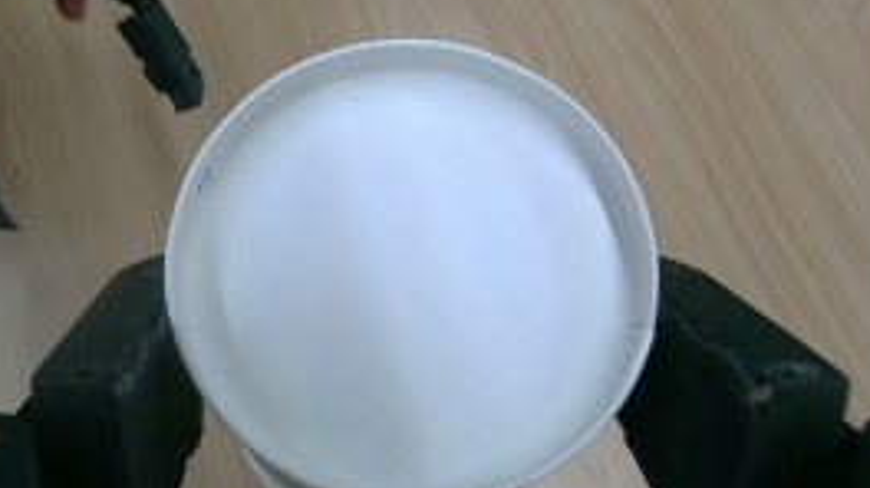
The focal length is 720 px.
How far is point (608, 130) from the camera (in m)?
0.368
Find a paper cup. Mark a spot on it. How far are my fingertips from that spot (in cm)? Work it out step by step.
Where the fingertips would meet: pixel (401, 305), depth ~ 11.2 cm
Paper cup: pixel (410, 245), depth ~ 8.5 cm
Ahead = object depth - fingertip depth = 8.5 - 11.2 = -2.7 cm
Right of the fingertips ~ -0.1 cm
Down from the fingertips ~ -0.9 cm
Distance = sqrt(ahead**2 + right**2 + down**2) = sqrt((-2.7)**2 + (-0.1)**2 + (-0.9)**2) = 2.8 cm
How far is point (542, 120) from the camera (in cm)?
9.0
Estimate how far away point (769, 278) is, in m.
0.337
